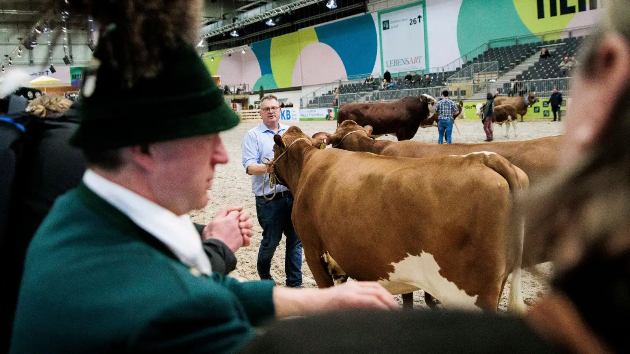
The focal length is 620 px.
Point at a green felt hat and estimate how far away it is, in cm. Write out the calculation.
Position in the image: (151, 104)
Endpoints: (79, 115), (222, 94)
Apparent span = √((222 − 79)² + (115 − 94)²) = 145 px
Actual span ≈ 24.6 cm
Distance from the camera = focal length × actual span ÷ apparent span = 620 × 24.6 ÷ 145 = 105.2 cm
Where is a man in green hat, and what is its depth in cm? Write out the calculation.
Position in the image: (149, 230)
Endpoints: (115, 29), (159, 350)
Apparent span = √((159 − 115)² + (350 − 29)²) = 324 px
Actual span ≈ 54.7 cm
Distance from the camera = focal length × actual span ÷ apparent span = 620 × 54.7 ÷ 324 = 104.7 cm
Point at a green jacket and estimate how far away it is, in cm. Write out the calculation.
Position in the image: (124, 290)
Endpoints: (26, 267), (269, 318)
Apparent span = √((269 − 26)² + (318 − 267)²) = 248 px
Actual span ≈ 38.7 cm
Distance from the camera = focal length × actual span ÷ apparent span = 620 × 38.7 ÷ 248 = 96.8 cm
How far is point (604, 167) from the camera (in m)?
0.779
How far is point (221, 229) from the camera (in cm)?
146.4
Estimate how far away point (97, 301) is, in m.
0.948
